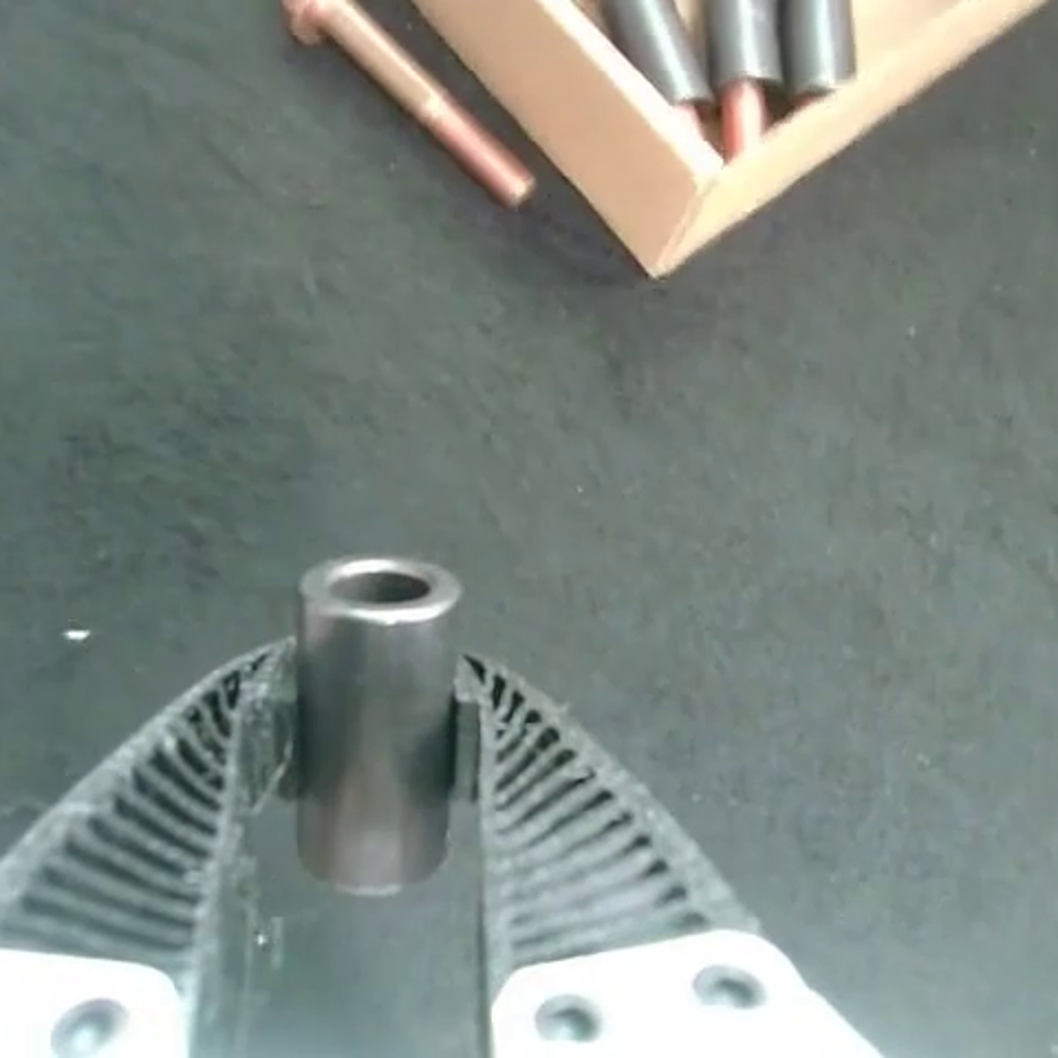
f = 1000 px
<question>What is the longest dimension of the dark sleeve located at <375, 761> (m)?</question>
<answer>approximately 0.042 meters</answer>
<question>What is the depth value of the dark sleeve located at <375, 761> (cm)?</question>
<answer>approximately 11.8 centimeters</answer>
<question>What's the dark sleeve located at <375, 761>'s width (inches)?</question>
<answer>approximately 0.8 inches</answer>
